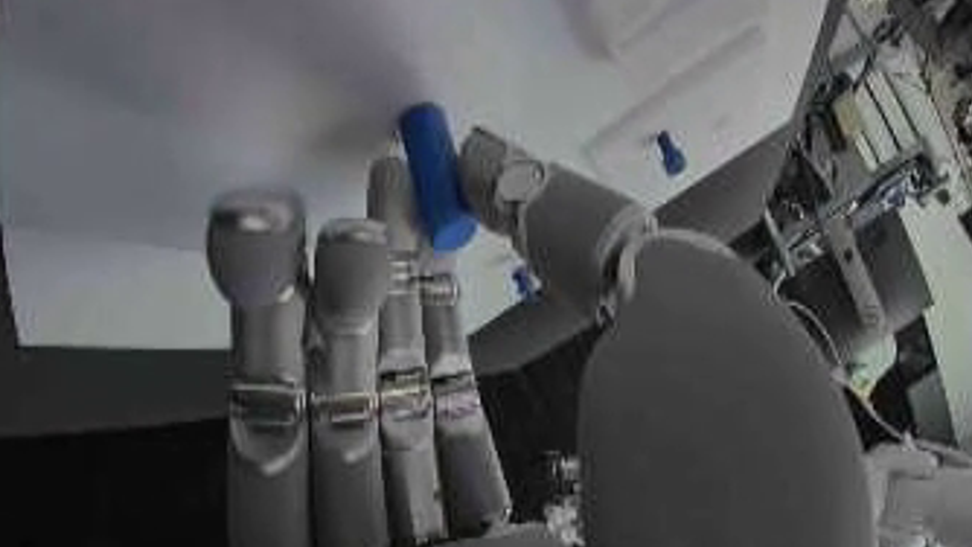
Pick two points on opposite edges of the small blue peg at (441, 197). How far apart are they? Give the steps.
True size ≈ 4.3 cm
Edge pixels: (416, 105), (455, 248)
Size in the image = √((455 − 416)² + (248 − 105)²) = 148 px
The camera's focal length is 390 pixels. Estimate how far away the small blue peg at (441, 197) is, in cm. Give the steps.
Distance = focal length × true size / size in the image = 390 × 4.3 / 148 = 11.3 cm
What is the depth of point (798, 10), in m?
0.158
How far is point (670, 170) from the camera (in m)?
0.212
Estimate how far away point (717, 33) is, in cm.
15.8
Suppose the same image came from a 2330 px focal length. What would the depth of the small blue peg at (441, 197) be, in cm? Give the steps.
Distance = focal length × true size / size in the image = 2330 × 4.3 / 148 = 67.7 cm
